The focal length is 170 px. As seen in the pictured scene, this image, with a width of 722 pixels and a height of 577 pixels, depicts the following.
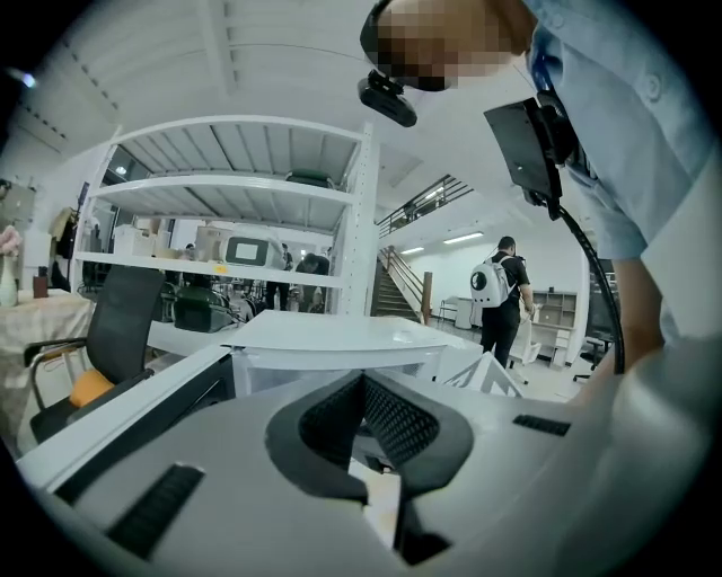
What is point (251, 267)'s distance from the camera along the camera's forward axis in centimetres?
64.9

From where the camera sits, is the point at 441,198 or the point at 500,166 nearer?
the point at 500,166

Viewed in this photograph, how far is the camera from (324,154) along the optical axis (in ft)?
3.124

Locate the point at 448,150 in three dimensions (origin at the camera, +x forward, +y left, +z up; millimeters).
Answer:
(1611, -1067, 1698)

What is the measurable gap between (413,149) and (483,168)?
1.203 m

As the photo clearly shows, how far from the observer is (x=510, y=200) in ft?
6.890

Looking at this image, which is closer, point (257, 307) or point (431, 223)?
point (257, 307)

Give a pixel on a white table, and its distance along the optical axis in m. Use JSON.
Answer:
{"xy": [328, 333], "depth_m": 0.299}

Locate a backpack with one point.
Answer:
(496, 294)

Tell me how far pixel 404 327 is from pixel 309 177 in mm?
984

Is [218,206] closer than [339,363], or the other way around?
[339,363]

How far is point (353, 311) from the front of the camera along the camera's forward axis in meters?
1.249

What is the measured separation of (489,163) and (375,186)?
1.880 meters

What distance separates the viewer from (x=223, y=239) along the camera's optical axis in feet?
2.491

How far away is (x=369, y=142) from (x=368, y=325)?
3.252ft

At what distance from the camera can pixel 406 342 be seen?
0.935ft

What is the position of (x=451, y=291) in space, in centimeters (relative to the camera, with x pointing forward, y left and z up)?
(429.0, -244.8, -8.3)

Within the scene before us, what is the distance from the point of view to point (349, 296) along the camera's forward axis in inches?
31.01

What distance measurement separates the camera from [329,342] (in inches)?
9.68
